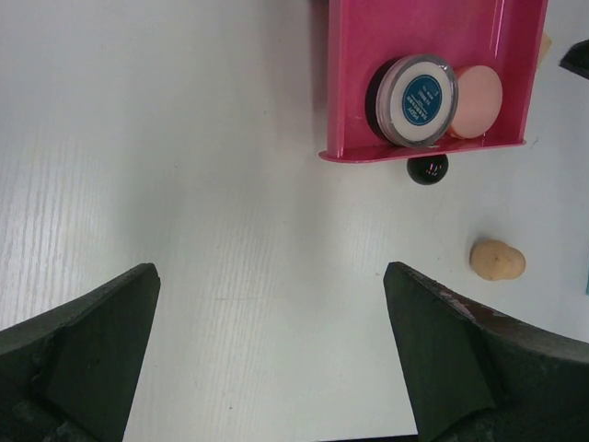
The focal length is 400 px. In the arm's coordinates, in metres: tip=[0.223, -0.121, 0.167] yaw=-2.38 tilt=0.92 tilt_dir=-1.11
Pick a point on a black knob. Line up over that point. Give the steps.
Black knob: at (428, 168)
Where the gripper would land: (197, 243)
Error right in the picture ≈ 0.160 m
Error up in the picture ≈ 0.055 m
Picture right, in the arm's axes = (cos(yaw), sin(yaw)) = (cos(-2.38), sin(-2.38)) = (-0.724, -0.690)
Picture up, in the arm's axes = (-sin(yaw), cos(yaw)) = (0.690, -0.724)
Move = error right * picture right + error up * picture up = 0.160 * (-0.724, -0.690) + 0.055 * (0.690, -0.724) = (-0.078, -0.150) m
Goal = tip + move = (0.223, -0.121) + (-0.078, -0.150) = (0.145, -0.271) m
Distance to move = sqrt((-0.078)^2 + (-0.150)^2) = 0.169 m
Lined up already (within 0.02 m)? 0.169 >= 0.02, so no
